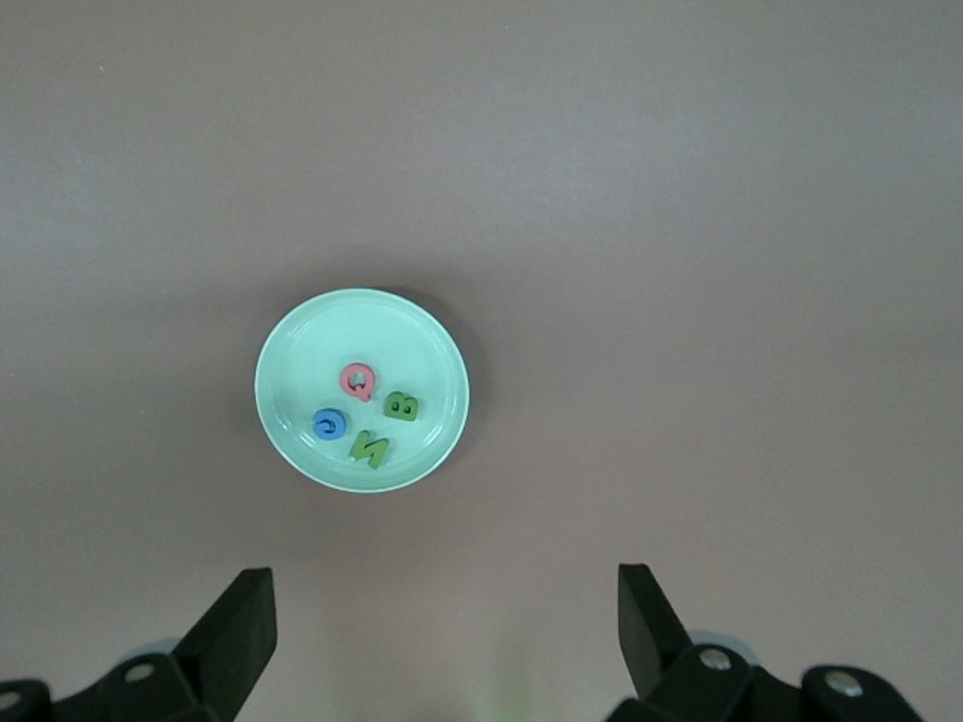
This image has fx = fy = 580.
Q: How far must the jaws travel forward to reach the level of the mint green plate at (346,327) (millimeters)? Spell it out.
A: Three hundred ninety-two millimetres.
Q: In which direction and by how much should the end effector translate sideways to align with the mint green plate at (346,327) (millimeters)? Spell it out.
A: One hundred fifteen millimetres to the left.
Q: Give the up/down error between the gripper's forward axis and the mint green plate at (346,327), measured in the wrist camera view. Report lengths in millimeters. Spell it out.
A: Forty-nine millimetres up.
